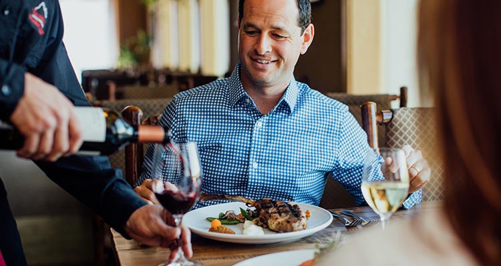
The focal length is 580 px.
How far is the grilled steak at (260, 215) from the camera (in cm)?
137.8
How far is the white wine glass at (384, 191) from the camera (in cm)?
124.6
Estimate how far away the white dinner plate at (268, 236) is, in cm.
139.6
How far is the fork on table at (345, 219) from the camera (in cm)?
149.7
